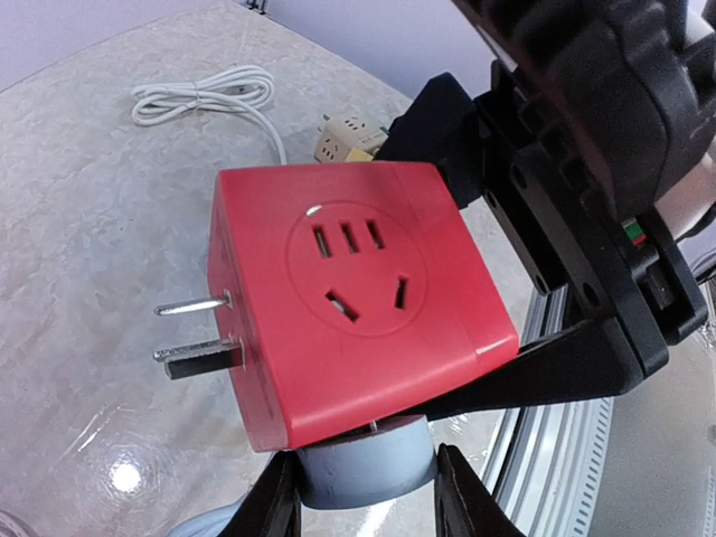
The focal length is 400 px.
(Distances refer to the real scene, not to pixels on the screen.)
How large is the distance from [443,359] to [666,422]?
63.1cm

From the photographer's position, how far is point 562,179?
93 millimetres

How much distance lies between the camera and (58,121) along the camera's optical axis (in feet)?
1.10

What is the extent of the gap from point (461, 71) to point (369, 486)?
2.157 feet

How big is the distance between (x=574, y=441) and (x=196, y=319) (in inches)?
16.12

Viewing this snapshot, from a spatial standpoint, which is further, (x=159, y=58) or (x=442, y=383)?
(x=159, y=58)

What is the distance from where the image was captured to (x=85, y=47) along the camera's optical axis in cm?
40.8

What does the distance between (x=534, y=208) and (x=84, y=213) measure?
14.34 inches

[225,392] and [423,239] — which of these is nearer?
[423,239]

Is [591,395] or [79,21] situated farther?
[79,21]

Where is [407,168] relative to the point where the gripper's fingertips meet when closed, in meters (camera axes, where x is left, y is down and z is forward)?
(-0.011, -0.076, 0.003)

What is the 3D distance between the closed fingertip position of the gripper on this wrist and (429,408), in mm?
23

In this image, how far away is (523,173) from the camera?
4.04 inches

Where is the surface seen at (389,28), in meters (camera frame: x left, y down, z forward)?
(-0.053, -0.420, 0.600)

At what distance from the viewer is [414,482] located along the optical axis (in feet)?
0.25

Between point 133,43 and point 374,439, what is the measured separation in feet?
2.04

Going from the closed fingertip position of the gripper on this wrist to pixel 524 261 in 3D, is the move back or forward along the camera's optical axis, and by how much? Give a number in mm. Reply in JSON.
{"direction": "forward", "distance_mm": 51}

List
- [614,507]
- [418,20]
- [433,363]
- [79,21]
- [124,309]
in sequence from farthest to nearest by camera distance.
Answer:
[418,20] → [79,21] → [614,507] → [124,309] → [433,363]

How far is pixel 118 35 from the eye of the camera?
0.45 m

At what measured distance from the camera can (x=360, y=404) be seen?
67 millimetres

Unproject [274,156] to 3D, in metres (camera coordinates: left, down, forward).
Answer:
(0.095, -0.128, 0.426)

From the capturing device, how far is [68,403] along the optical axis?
224 mm

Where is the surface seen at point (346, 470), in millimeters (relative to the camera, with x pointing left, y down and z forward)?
(3, 41, 73)

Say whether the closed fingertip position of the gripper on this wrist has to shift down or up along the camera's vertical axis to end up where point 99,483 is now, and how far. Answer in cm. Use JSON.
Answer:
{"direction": "down", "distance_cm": 9.9}

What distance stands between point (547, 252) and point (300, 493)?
0.11m

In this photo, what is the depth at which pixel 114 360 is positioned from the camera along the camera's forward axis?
25.6 centimetres

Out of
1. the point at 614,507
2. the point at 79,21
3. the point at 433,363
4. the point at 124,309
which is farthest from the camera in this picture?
the point at 79,21
